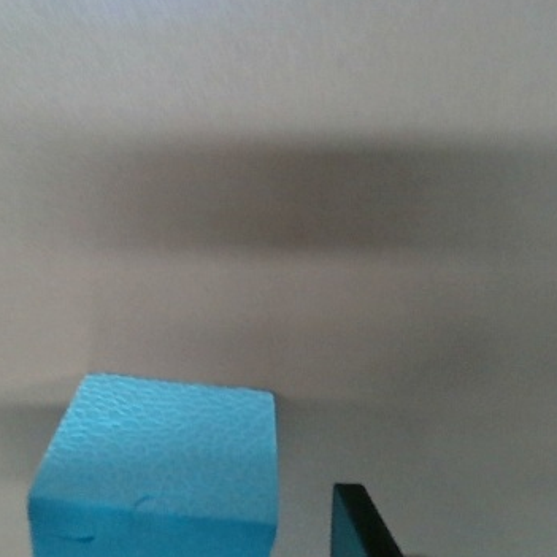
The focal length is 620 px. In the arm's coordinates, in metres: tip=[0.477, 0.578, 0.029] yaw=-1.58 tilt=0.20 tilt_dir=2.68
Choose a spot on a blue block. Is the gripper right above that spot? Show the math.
Blue block: pixel (153, 502)
Going straight down, the gripper lands at: (157, 497)
Offset right in the image ≈ 0.002 m
Offset up in the image ≈ 0.010 m
Image right, in the arm's axes = (cos(yaw), sin(yaw)) = (cos(-1.58), sin(-1.58)) = (-0.009, -1.000)
Image up, in the arm's axes = (-sin(yaw), cos(yaw)) = (1.000, -0.009)
Move = offset right × image right + offset up × image up = 0.002 × (-0.009, -1.000) + 0.010 × (1.000, -0.009) = (0.010, -0.002) m
Goal = tip + move = (0.477, 0.578) + (0.010, -0.002) = (0.487, 0.576) m
Length of the move = √(0.010² + (-0.002)²) = 0.010 m
Lined up (within 0.02 m)? 0.010 < 0.02, so yes
